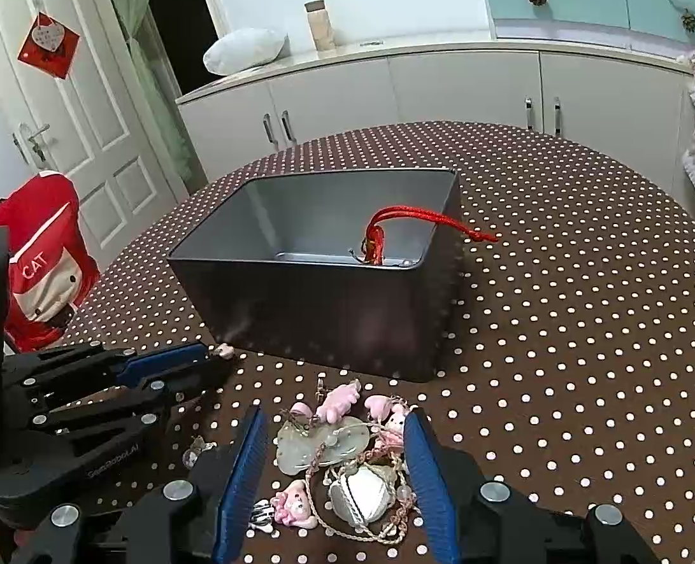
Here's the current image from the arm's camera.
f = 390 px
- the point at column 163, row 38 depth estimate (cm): 196
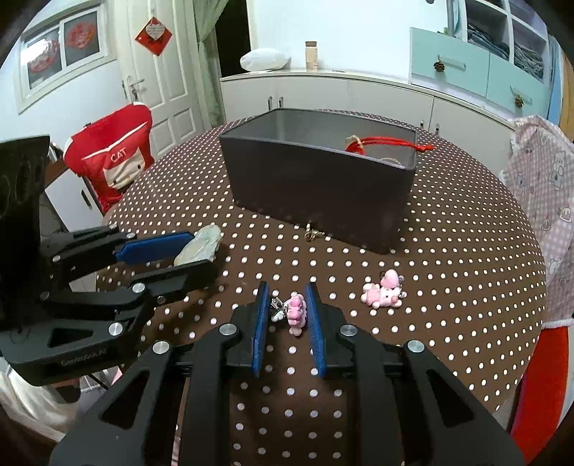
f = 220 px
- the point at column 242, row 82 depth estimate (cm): 100
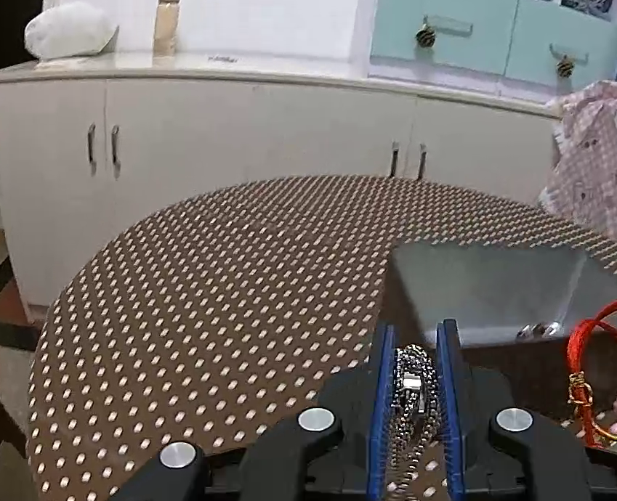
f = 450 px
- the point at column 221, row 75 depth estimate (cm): 94
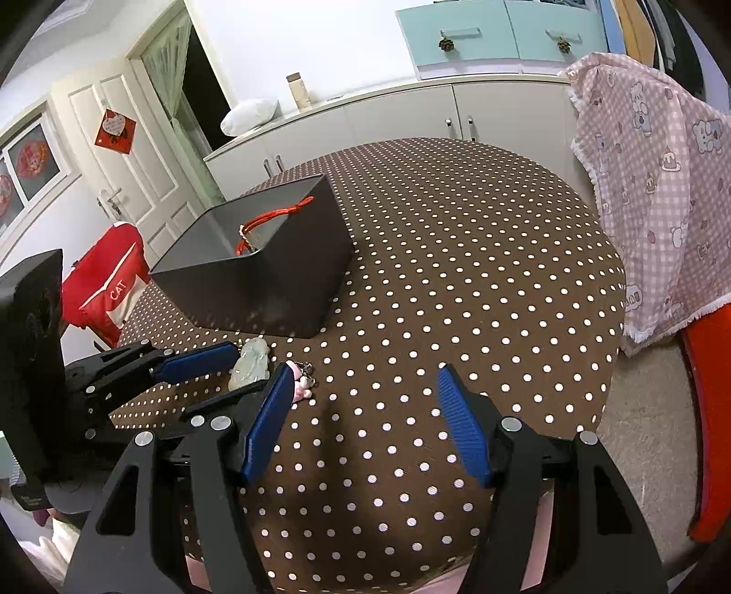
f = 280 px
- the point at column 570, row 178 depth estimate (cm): 73
